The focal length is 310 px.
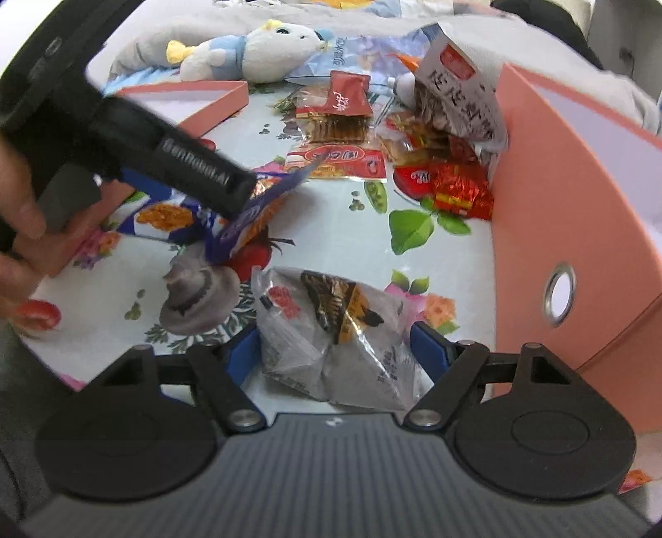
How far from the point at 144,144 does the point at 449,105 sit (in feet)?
0.916

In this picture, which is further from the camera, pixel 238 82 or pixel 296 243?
pixel 238 82

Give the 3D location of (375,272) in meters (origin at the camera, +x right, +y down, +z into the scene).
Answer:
(0.026, 0.011, 0.202)

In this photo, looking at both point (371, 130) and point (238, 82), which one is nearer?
point (371, 130)

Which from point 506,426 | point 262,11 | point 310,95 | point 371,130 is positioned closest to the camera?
point 506,426

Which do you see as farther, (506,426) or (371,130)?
(371,130)

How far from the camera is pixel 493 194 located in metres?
0.245

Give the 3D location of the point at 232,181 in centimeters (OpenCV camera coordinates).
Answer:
(-4.7, -3.4, 13.2)

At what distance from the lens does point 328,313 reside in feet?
0.412

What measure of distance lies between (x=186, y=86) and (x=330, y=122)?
26.8 centimetres

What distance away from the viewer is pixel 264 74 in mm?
397

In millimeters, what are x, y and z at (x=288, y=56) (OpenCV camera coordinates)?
(-69, -292, 379)

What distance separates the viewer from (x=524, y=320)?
13.3 cm

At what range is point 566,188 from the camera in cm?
11.0

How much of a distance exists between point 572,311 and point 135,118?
0.185 m

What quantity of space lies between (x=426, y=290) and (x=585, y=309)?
11.6 centimetres

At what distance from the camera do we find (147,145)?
10.1 cm

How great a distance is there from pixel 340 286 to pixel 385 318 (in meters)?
0.024

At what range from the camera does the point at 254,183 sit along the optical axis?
14.1 centimetres

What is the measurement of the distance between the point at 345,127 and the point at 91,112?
0.909ft

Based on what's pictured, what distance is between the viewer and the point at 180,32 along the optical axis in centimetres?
51.0

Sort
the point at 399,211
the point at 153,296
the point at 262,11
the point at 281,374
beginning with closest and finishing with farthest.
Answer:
the point at 281,374, the point at 153,296, the point at 399,211, the point at 262,11

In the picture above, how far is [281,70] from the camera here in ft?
1.293
